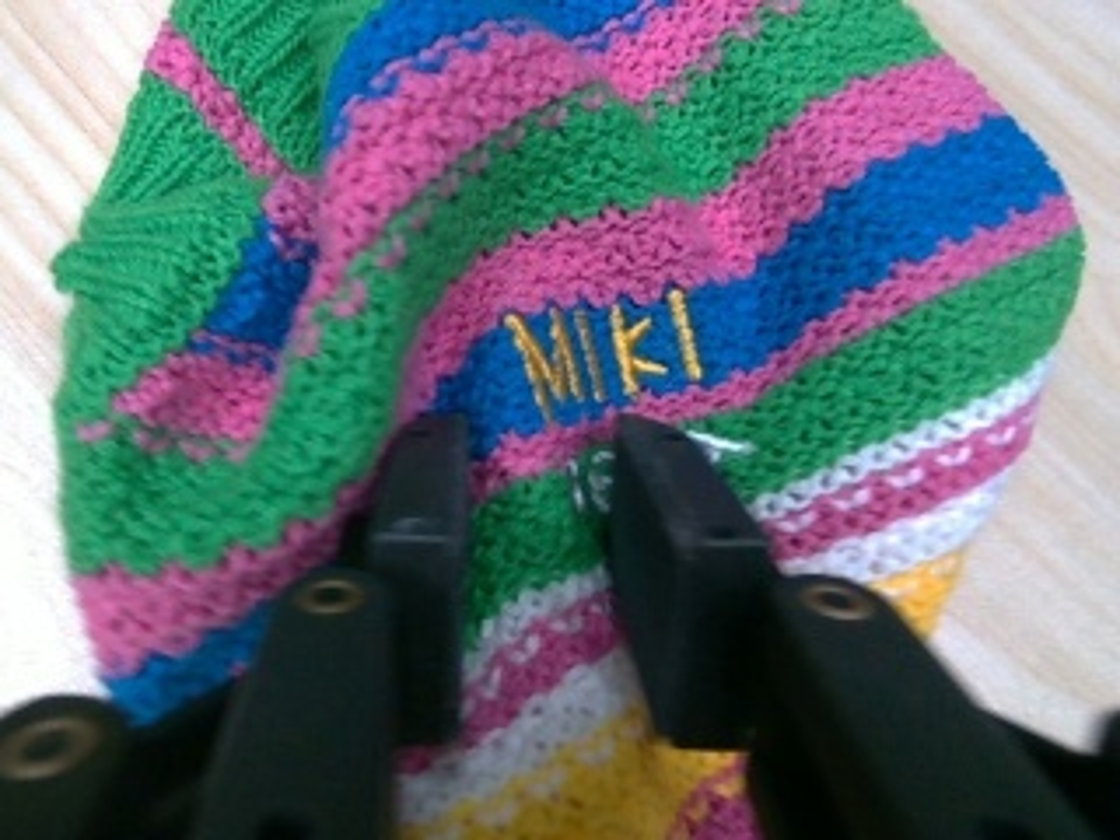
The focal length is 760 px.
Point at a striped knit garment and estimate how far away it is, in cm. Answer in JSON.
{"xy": [596, 264], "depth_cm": 9.9}
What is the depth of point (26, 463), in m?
0.113
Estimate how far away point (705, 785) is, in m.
0.090
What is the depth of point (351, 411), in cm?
8.6
